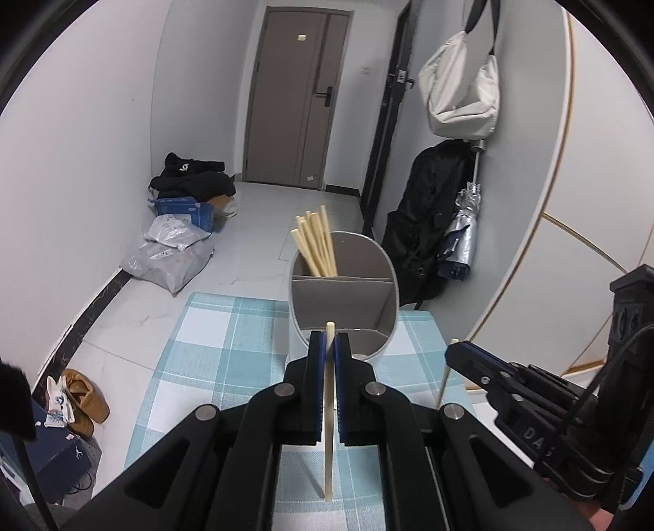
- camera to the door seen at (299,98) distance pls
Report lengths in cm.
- 195.1 cm
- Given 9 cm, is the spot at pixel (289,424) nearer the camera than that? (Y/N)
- Y
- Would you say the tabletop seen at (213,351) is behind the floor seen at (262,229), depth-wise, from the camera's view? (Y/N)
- N
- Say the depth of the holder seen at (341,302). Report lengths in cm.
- 26.8 cm
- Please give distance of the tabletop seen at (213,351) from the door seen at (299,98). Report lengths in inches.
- 96.6 in
